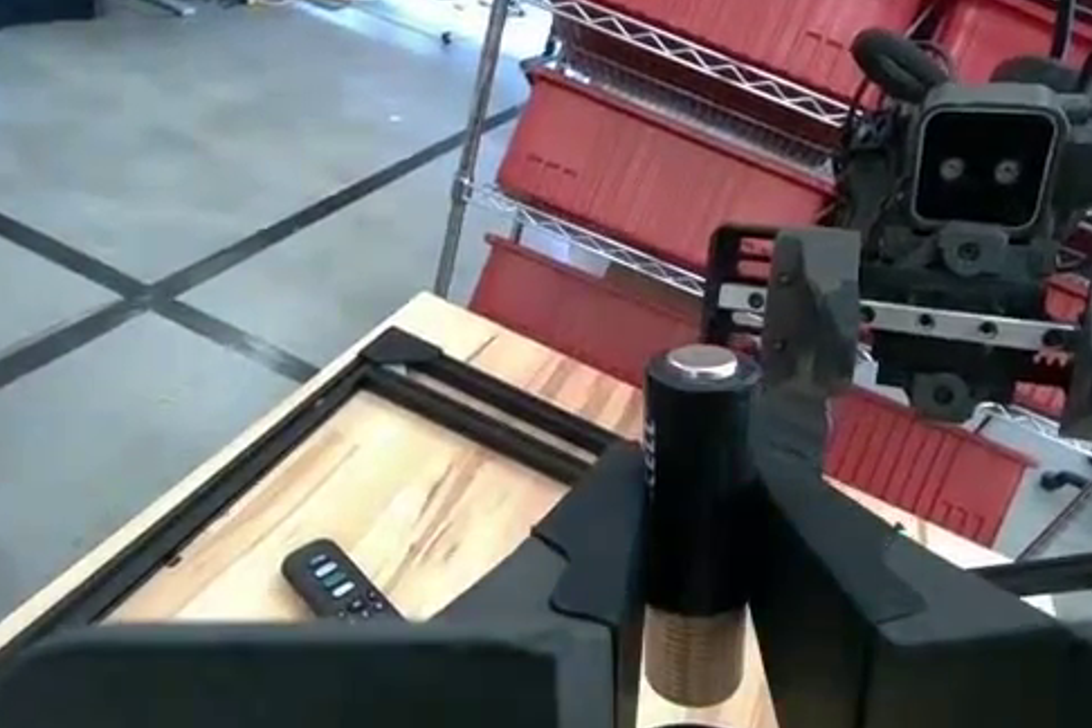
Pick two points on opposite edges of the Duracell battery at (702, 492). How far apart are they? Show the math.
Physical size ≈ 4.8 cm
Opposite edges: (702, 347), (702, 706)
Size in the image = 706 − 347 = 359 px
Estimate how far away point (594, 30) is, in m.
1.062
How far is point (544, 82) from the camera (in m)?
1.163
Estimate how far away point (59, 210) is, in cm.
203.6
